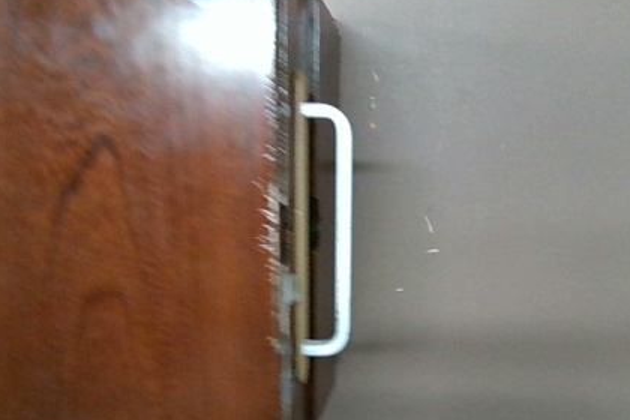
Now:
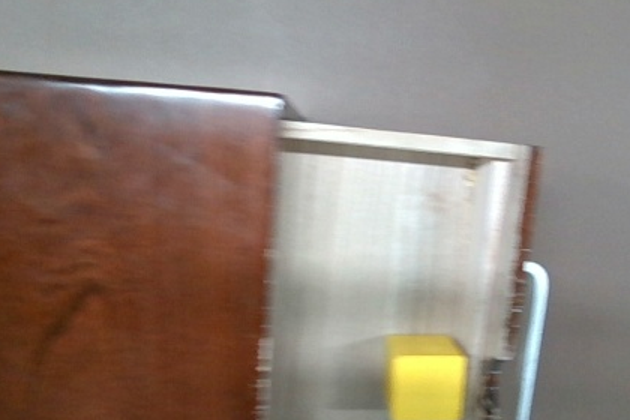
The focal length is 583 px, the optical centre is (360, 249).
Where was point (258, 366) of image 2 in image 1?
[266, 216]
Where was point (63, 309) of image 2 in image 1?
[77, 166]
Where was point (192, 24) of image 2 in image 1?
out of view
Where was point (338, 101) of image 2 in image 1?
out of view
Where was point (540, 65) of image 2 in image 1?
out of view
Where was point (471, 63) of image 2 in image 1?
out of view
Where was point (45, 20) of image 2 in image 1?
out of view
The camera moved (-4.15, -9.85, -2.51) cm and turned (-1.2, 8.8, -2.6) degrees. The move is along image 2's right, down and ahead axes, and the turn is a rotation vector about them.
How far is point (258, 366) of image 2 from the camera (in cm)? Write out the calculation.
Same point in image 1: (266, 216)
Lens distortion: small
Without the rotation = (266, 216) rotated by (1.2, -8.8, 2.6) degrees = (173, 196)
Shift in y = 196 - 366 = -170 px
Pixels from centre = 196 - 249 = -53 px
Depth = (focal length · move down - pixels from centre · move ahead) / shift = (583 · (-9.85) - (-53) · (-2.51)) / (-170) = (-5742.55 - 133.03) / (-170) = -5875.58 / (-170) = 34.6 cm
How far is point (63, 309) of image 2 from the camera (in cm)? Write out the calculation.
Same point in image 1: (77, 166)
Lens distortion: small
Without the rotation = (77, 166) rotated by (1.2, -8.8, 2.6) degrees = (-40, 129)
Shift in y = 129 - 309 = -180 px
Pixels from centre = 129 - 249 = -120 px
Depth = (focal length · move down - pixels from centre · move ahead) / shift = (583 · (-9.85) - (-120) · (-2.51)) / (-180) = (-5742.55 - 301.2) / (-180) = -6043.75 / (-180) = 33.6 cm
